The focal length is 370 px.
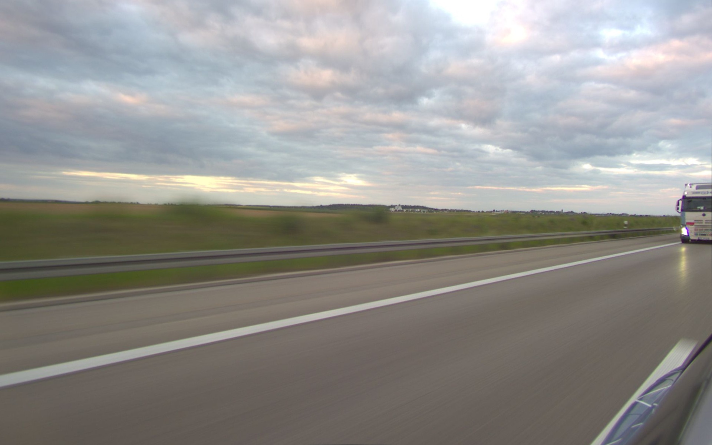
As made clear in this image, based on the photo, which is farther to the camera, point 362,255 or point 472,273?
point 362,255

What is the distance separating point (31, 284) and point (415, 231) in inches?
524

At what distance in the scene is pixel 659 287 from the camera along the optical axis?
26.2 feet

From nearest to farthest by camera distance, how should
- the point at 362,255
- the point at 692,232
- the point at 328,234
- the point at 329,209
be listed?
the point at 362,255 → the point at 328,234 → the point at 329,209 → the point at 692,232

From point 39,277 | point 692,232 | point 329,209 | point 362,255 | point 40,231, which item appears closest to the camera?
point 39,277

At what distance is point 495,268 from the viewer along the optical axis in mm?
10881

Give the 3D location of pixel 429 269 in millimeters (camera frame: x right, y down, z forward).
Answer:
(2247, 1410, 10513)

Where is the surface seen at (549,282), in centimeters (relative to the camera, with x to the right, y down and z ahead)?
(460, 143, 852)

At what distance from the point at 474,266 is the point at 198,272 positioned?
782cm

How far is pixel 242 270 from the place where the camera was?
8.94 m

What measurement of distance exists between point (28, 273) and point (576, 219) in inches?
1340

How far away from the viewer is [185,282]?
7.75 meters

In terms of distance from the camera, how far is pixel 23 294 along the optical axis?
6395 mm

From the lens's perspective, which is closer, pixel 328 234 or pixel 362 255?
pixel 362 255

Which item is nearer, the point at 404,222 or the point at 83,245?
the point at 83,245

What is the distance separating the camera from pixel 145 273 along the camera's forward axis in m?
7.87

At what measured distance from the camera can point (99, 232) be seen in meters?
9.47

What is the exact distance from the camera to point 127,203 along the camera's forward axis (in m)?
9.85

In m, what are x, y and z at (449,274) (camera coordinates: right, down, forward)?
(2.58, 1.43, 9.67)

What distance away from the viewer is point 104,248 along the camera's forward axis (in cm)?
904

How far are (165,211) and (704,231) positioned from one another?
30883 mm

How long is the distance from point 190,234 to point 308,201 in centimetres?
474

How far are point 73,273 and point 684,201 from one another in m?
32.8
